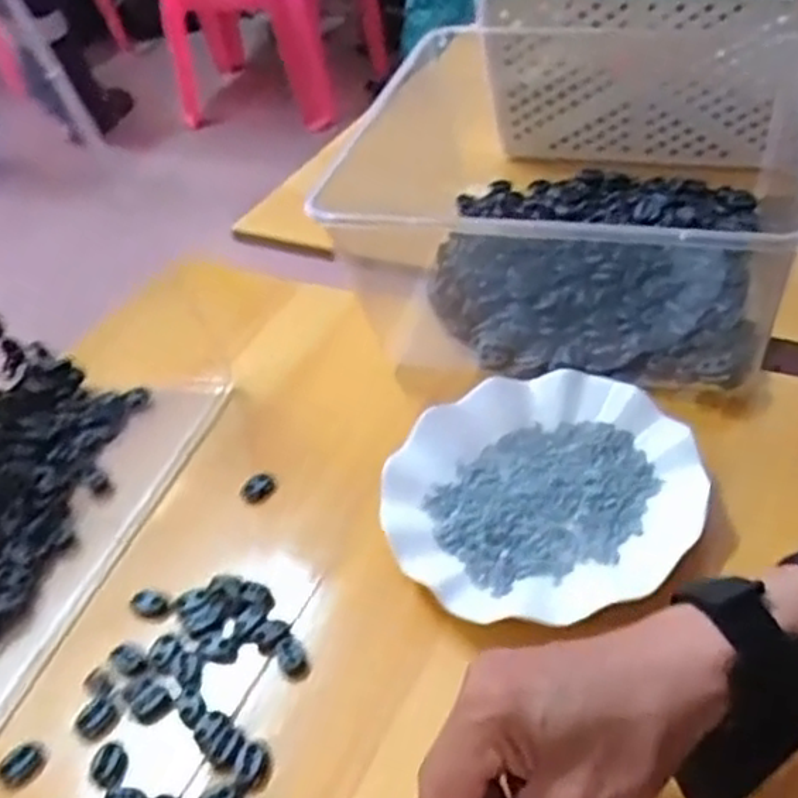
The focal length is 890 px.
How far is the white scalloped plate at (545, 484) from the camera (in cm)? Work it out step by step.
Edges: (379, 498), (710, 498)
Actual size ≈ 19.7 cm
Size in the image = 710 − 379 = 331 px
Depth = focal length × actual size ÷ size in the image = 890 × 19.7 ÷ 331 = 53.0 cm
